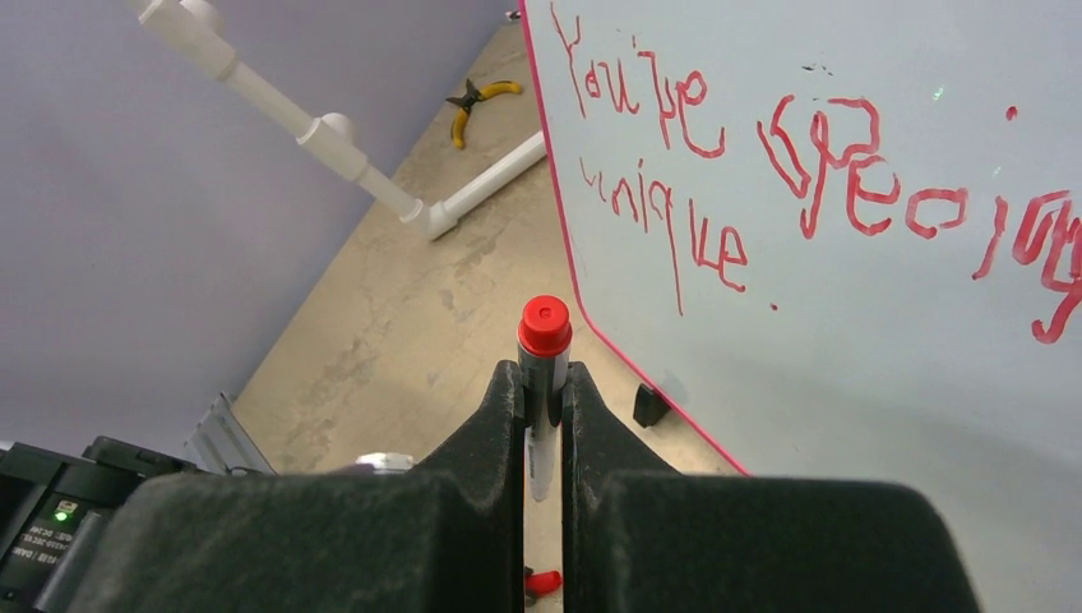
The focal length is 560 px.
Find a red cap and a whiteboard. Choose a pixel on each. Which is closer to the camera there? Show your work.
Red cap: at (546, 318), depth ≈ 10.9 cm
Whiteboard: at (817, 160), depth ≈ 17.9 cm
Comparison: 10.9 < 17.9
Closer: red cap
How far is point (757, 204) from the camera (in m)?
0.214
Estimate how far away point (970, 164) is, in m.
0.138
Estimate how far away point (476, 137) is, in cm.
74.3
